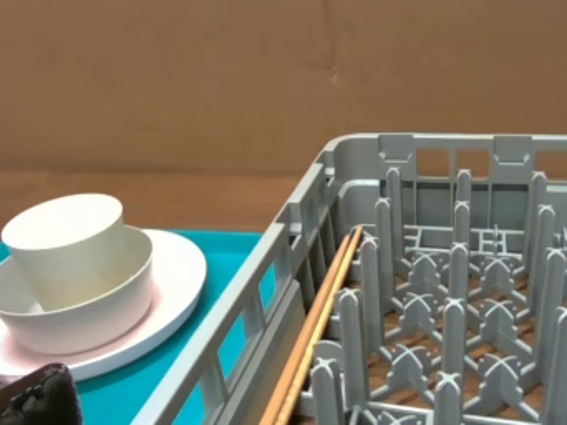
Prompt: Compared to the dish rack located at (481,316), does the thin wooden stick located at (287,379) lie to the left or the right in this wrist-camera image?
Response: left

Prompt: After the gripper moves 280 millimetres in its pointing direction, are the fingertips beyond the point level with the thin wooden stick located at (287,379)?
Response: Yes.

